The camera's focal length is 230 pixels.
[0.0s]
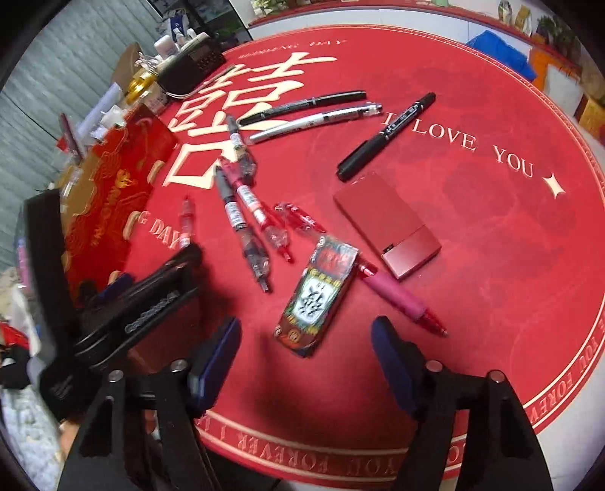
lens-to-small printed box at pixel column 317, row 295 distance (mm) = 124
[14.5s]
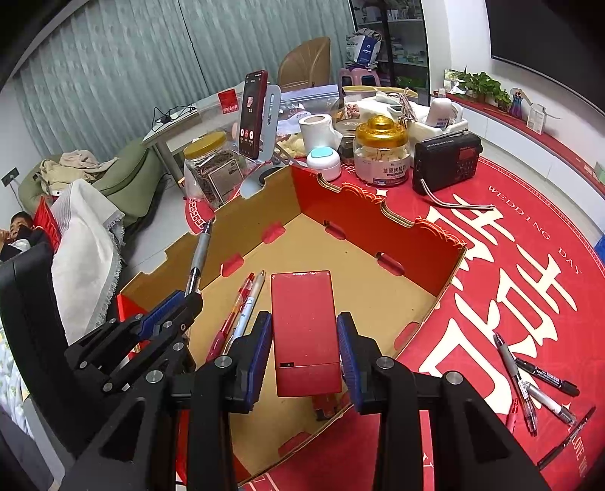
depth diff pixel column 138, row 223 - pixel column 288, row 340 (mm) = 1248
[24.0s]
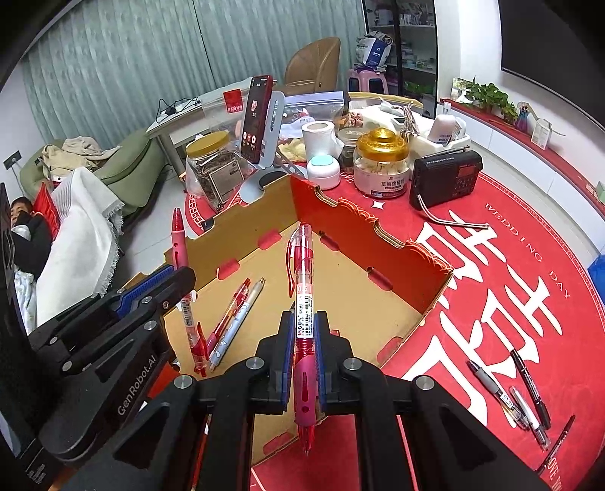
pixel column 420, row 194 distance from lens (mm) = 331
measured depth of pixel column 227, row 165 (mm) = 486
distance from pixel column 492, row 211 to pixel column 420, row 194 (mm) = 177
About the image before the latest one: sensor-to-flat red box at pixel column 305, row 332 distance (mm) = 116
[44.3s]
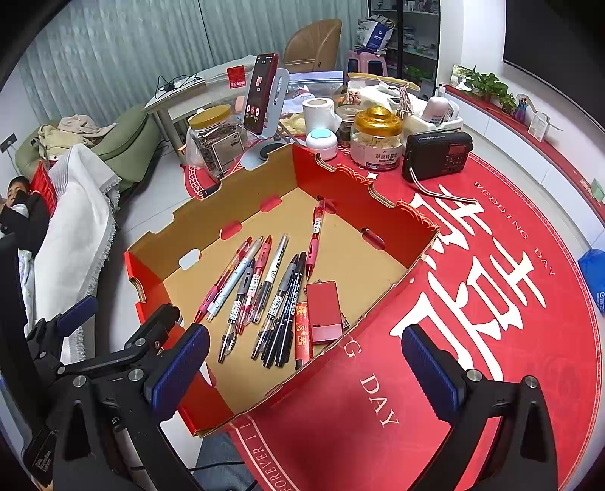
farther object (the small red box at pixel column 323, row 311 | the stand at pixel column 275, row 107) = stand
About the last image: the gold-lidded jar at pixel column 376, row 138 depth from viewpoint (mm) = 353
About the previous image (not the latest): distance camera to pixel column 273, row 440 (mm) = 184
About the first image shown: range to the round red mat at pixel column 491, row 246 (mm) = 113
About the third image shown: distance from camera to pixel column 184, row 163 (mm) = 1177
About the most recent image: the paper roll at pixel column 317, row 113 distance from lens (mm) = 400
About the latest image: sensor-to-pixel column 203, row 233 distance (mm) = 323
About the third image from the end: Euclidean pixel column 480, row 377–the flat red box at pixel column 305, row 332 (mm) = 206
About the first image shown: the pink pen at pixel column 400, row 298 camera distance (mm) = 116
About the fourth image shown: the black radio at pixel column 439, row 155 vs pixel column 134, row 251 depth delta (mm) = 84
